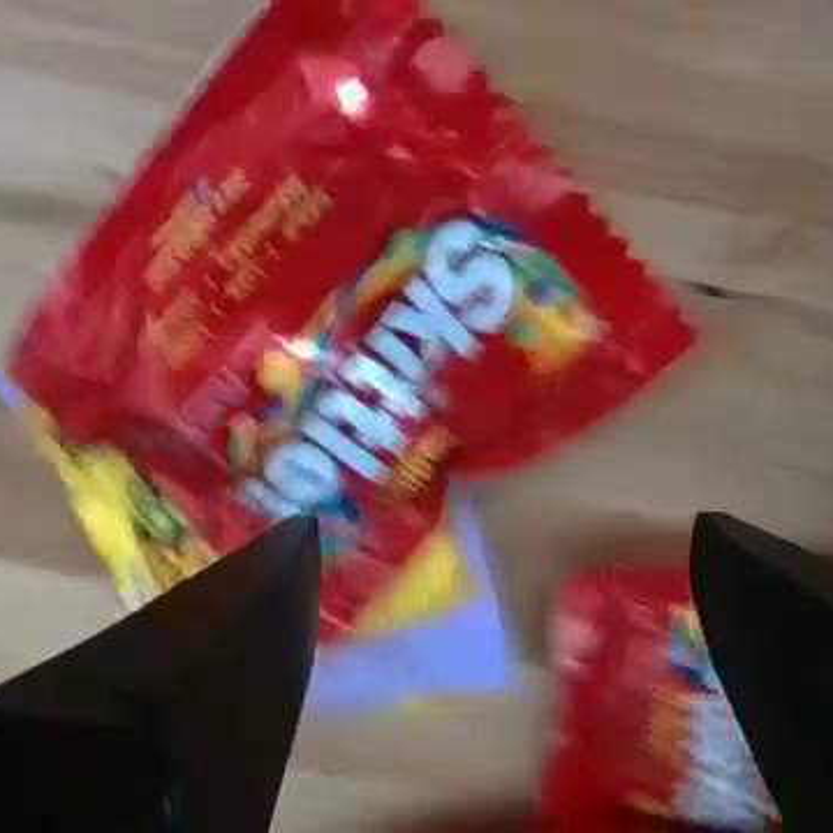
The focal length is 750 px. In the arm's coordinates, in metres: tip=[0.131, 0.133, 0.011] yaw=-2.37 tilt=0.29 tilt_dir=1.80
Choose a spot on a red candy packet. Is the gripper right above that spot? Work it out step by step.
Red candy packet: at (350, 313)
Going straight down, the gripper lands at: (526, 463)
Gap right in the image ≈ -0.029 m
Gap up in the image ≈ 0.026 m
Image right, in the arm's axes = (cos(yaw), sin(yaw)) = (cos(-2.37), sin(-2.37)) = (-0.717, -0.697)
Image up, in the arm's axes = (-sin(yaw), cos(yaw)) = (0.697, -0.717)
Move = gap right × image right + gap up × image up = -0.029 × (-0.717, -0.697) + 0.026 × (0.697, -0.717) = (0.039, 0.002) m
Goal = tip + move = (0.131, 0.133) + (0.039, 0.002) = (0.170, 0.135) m
Distance to move = √(0.039² + 0.002²) = 0.039 m
Lined up (within 0.02 m)? 0.039 ≥ 0.02, so no
